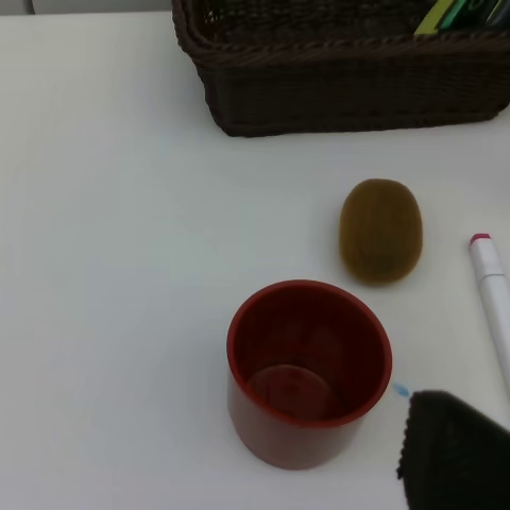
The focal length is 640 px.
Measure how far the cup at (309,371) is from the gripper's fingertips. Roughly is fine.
12 in
